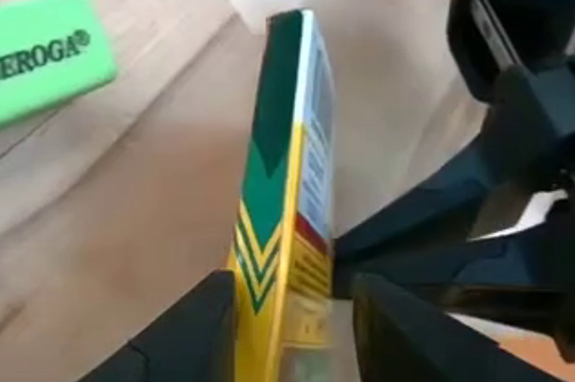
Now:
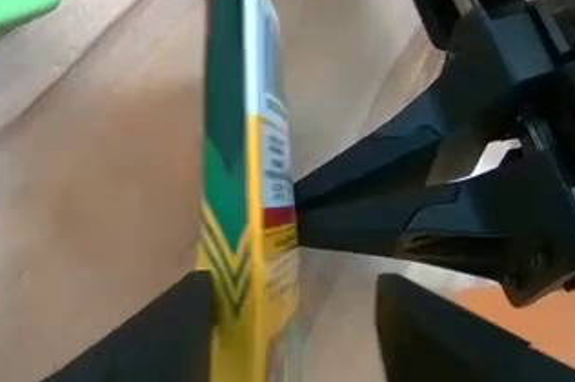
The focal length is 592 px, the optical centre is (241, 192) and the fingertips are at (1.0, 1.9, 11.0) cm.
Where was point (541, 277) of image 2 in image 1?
out of view
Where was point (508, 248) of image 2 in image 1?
[560, 303]
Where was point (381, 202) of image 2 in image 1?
[424, 256]
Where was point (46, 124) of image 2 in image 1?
[103, 186]
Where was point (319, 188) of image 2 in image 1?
[361, 242]
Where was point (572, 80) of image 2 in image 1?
out of view
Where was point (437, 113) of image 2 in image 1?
[480, 166]
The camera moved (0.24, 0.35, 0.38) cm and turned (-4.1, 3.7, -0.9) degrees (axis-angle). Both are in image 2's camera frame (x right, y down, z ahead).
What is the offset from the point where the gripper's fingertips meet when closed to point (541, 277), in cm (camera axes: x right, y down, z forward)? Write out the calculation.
In image 1: out of view, so can't triangulate
Depth ≈ 14.9 cm
Right of the camera = (x − centre x) × depth ÷ focal length = (541 − 241) × 14.9 ÷ 592 = 7.6 cm
Down from the camera = (y − centre y) × depth ÷ focal length = (277 − 192) × 14.9 ÷ 592 = 2.1 cm
Offset = (right, down, depth) − fingertips = (7.6, 2.1, 14.9) − (1.0, 1.9, 11.0) = (6.6, 0.2, 3.9) cm
Between the fingers? no
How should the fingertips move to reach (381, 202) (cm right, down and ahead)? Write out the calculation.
In image 1: (424, 256)
Lens distortion: small
Corrected for the turn = (424, 256) rotated by (4.1, -3.7, 0.9) degrees = (381, 215)
Shift in y = 215 − 202 = 13 px
Pixels from centre = 215 − 192 = 23 px
Depth = (focal length × move down − pixels from centre × move ahead) ÷ shift = (592 × 0.35 − 23 × 0.38) ÷ 13 = (207.2 − 8.74) ÷ 13 = 198.46 ÷ 13 = 15.3 cm
Right of the camera = (x − centre x) × depth ÷ focal length = (381 − 241) × 15.3 ÷ 592 = 3.6 cm
Down from the camera = (y − centre y) × depth ÷ focal length = (202 − 192) × 15.3 ÷ 592 = 0.3 cm
Offset = (right, down, depth) − fingertips = (3.6, 0.3, 15.3) − (1.0, 1.9, 11.0) = (2.6, -1.6, 4.3) cm
Between the fingers? no
